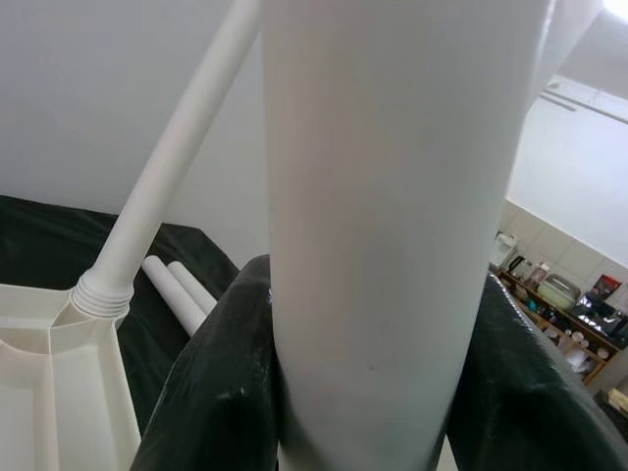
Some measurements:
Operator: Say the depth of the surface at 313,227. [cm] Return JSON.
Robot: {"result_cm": 5.3}
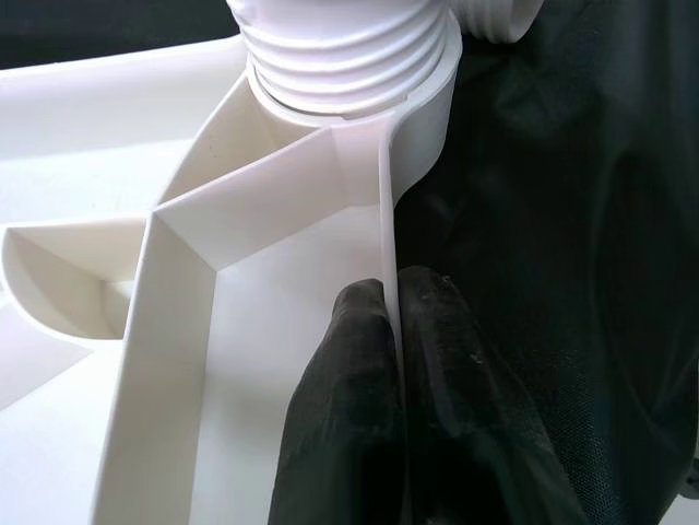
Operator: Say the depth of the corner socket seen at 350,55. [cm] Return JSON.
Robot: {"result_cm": 10.1}
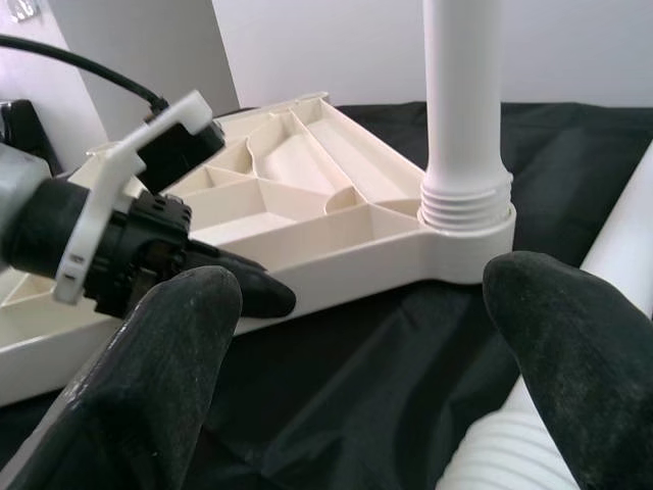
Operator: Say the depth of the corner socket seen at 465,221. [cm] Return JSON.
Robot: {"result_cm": 22.9}
